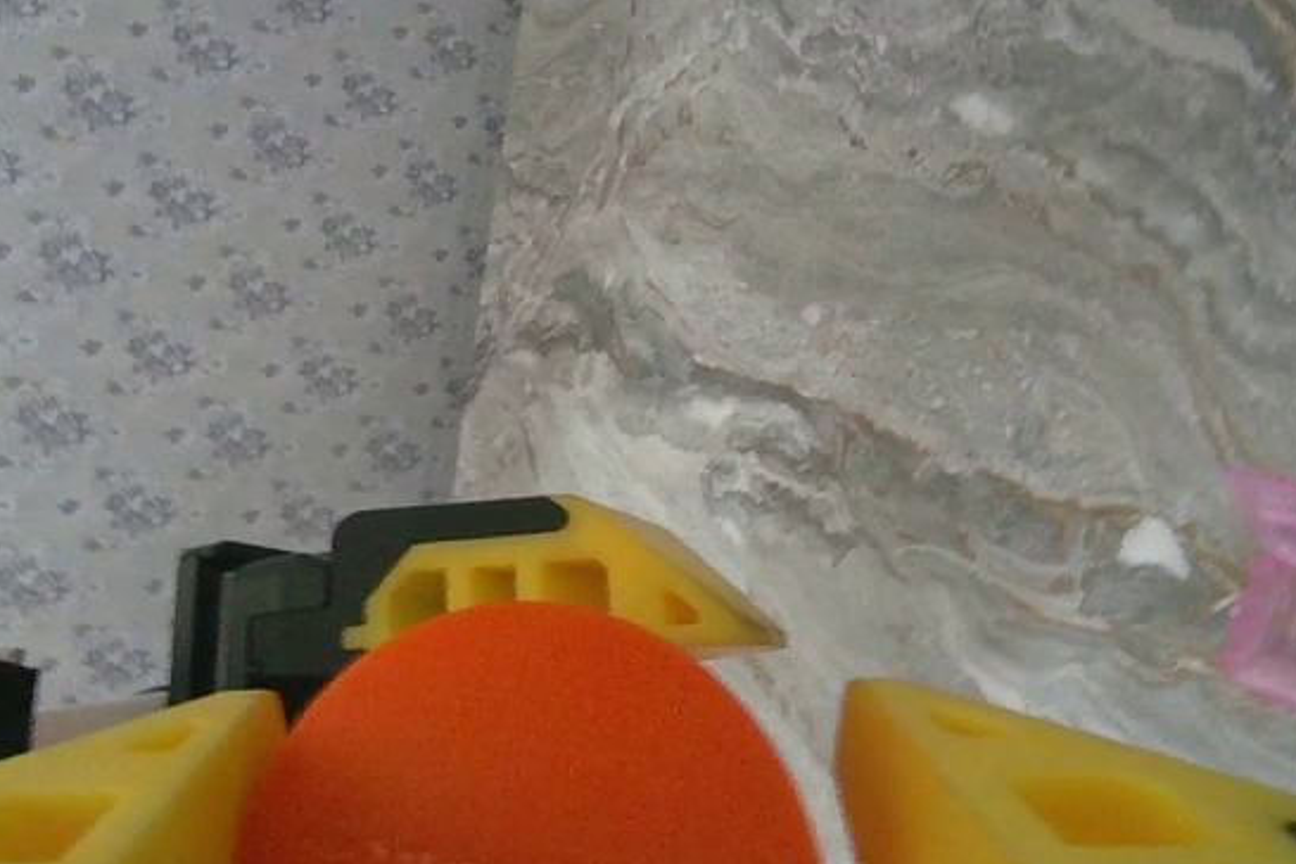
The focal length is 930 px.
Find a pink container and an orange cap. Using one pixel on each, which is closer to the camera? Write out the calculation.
Pink container: at (1266, 661), depth ~ 25.3 cm
Orange cap: at (528, 774), depth ~ 7.3 cm
Compare the depths: 7.3 < 25.3
Answer: orange cap
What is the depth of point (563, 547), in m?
0.148
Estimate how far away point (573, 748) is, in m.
0.073
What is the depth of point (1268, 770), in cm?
26.7
